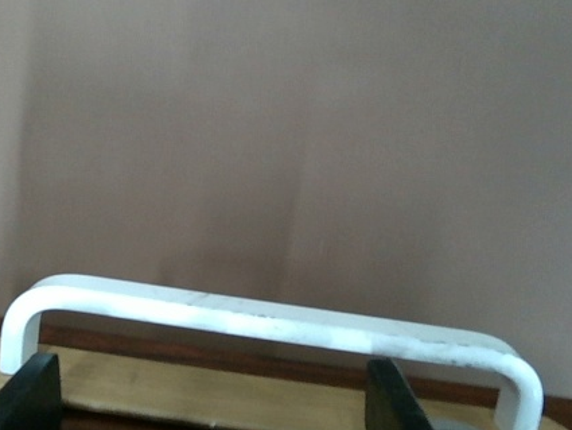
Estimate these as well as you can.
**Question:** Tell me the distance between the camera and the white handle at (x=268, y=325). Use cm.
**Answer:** 15.8 centimeters

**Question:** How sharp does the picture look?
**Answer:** It looks rather soft and slightly grainy.

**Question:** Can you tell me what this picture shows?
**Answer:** A white, curved-ended bar like a handle sits in front of a plain brownish-grey surface, with a tan wooden-looking strip below and two dark gripper fingers at the bottom edge.

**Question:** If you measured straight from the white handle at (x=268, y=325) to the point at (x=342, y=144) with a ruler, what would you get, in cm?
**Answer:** 16.1 centimeters

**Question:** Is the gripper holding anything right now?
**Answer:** It doesn't appear to be

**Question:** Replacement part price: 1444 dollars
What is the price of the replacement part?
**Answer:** The replacement part costs 1444 dollars.

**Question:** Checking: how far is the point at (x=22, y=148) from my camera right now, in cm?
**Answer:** 29.0 centimeters

